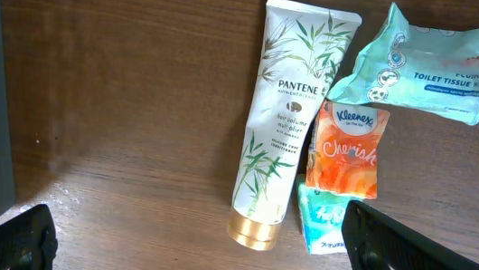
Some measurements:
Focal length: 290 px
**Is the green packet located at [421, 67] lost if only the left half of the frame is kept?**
Yes

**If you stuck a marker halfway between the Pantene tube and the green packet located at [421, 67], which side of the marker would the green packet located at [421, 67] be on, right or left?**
Right

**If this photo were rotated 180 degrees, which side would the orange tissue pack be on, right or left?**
Left

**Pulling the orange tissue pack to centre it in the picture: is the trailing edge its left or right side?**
Right

